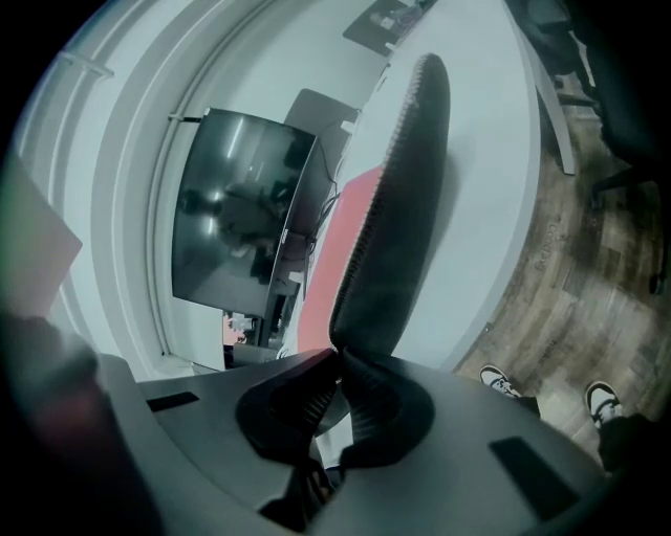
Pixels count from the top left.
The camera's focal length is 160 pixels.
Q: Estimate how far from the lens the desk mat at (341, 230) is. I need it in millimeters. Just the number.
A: 331
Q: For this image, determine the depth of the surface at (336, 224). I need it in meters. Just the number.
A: 0.371
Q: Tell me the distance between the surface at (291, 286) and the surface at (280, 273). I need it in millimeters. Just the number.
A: 80
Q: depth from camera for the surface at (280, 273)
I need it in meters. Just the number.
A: 0.616
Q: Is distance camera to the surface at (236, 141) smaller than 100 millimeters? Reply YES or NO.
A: NO
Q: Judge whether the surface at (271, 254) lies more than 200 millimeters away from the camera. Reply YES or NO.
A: YES
